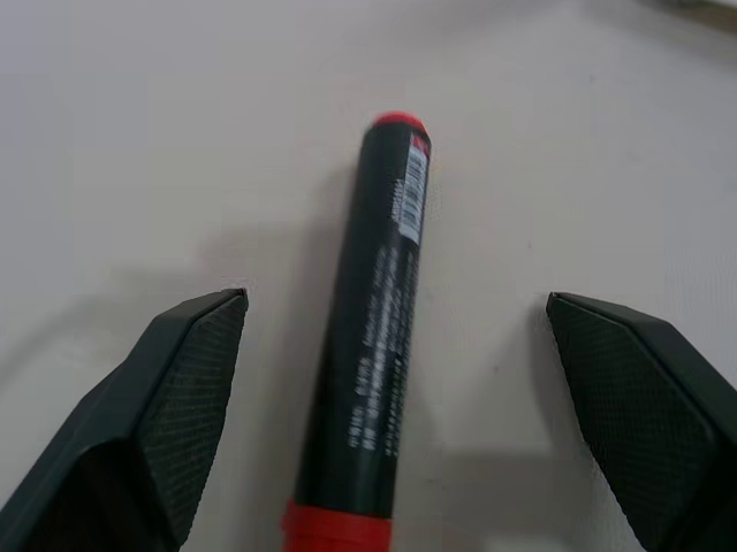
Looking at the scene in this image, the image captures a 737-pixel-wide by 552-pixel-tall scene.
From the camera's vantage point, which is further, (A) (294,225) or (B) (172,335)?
(A) (294,225)

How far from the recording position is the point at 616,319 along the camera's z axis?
0.08 metres

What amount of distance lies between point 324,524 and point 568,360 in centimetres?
5.5

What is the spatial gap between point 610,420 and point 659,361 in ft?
0.06

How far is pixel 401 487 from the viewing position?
0.294ft

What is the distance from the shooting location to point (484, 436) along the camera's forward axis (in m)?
0.09

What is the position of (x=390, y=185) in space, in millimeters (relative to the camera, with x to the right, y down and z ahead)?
(5, -21, 101)

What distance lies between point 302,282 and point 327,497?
0.163 feet

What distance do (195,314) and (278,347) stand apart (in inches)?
1.12

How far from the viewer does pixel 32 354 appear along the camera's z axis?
0.10 metres

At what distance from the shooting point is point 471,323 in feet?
0.34

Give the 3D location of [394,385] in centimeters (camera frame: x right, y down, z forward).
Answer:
(0.5, 2.0, 8.4)

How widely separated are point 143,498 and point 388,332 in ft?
0.16

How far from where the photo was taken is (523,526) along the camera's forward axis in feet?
0.28

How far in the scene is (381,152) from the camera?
10.5cm

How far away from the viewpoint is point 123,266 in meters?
0.11

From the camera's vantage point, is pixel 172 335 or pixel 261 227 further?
pixel 261 227

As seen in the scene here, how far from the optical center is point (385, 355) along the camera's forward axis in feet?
0.28

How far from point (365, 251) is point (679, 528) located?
2.68 inches

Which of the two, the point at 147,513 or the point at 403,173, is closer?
the point at 147,513

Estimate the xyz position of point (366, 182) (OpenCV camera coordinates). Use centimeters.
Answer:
(0.0, -2.2, 10.3)
